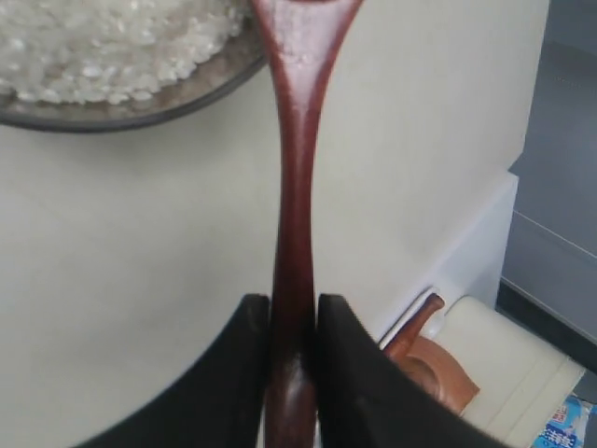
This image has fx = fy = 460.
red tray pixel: can't see any red tray
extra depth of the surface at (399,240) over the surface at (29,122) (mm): 374
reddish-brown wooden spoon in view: yes
